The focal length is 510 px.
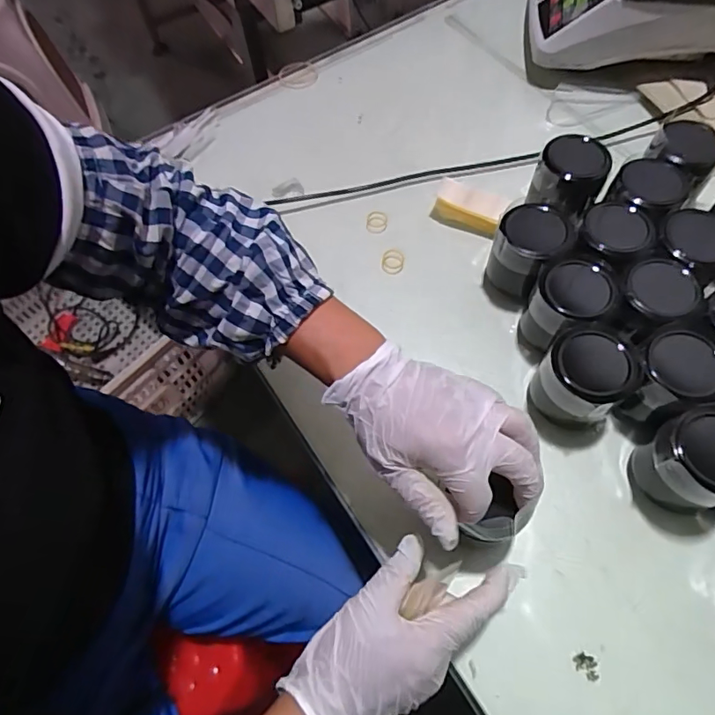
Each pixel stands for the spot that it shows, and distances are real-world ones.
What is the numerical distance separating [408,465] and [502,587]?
0.319ft

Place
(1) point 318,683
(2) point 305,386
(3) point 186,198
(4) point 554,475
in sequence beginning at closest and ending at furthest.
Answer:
(1) point 318,683, (3) point 186,198, (4) point 554,475, (2) point 305,386

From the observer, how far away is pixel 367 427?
318mm

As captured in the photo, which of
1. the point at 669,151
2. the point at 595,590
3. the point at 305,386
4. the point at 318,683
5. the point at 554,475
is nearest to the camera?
the point at 318,683

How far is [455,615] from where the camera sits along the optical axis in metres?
0.303

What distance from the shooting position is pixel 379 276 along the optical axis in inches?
22.68

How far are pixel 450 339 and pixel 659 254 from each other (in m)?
0.193

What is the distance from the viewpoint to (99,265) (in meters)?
0.301

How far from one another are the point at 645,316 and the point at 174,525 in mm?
436

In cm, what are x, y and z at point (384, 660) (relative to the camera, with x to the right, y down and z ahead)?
(1.5, 17.2, 28.9)

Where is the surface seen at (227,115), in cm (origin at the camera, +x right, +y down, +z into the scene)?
(-16.9, -31.4, 66.3)

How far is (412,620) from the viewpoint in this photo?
0.303 metres

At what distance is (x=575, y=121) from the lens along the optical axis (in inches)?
24.56

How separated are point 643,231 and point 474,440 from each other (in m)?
0.277

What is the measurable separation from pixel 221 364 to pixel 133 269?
80.1 cm

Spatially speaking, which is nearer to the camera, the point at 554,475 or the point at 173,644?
the point at 554,475

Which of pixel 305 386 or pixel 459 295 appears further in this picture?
pixel 305 386

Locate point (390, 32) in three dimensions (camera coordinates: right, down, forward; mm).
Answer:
(47, -467, 732)

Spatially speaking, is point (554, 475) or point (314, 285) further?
point (554, 475)

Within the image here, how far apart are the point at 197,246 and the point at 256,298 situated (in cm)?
5.1

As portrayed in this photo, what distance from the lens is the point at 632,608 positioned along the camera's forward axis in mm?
383

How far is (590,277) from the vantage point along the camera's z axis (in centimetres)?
42.2

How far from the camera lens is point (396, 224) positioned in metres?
0.576
